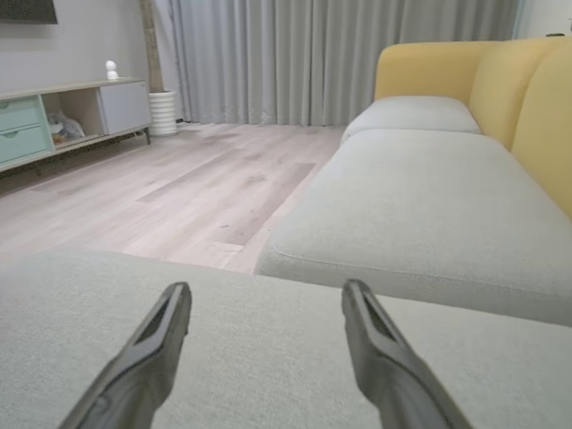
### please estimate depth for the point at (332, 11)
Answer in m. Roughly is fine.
3.46

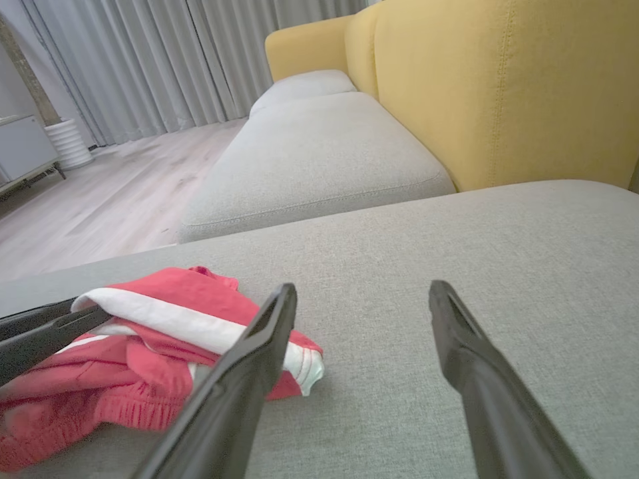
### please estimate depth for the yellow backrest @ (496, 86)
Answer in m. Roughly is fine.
0.49

